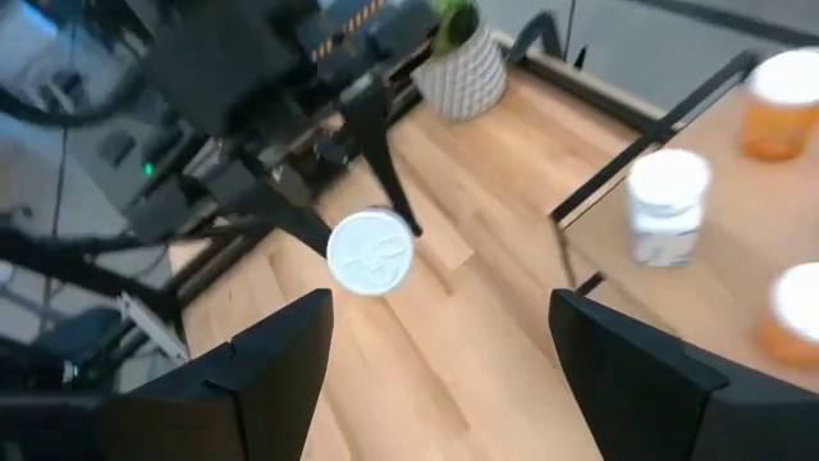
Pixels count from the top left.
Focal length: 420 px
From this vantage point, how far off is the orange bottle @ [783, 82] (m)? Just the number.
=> 0.266
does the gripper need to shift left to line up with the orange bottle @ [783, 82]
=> no
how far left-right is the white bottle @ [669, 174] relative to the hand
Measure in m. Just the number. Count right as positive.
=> 0.151
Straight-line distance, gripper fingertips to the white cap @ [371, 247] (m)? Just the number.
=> 0.078
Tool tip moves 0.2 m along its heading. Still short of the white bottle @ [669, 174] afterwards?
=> no
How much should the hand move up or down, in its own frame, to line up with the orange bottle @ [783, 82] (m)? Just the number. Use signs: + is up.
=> 0.054
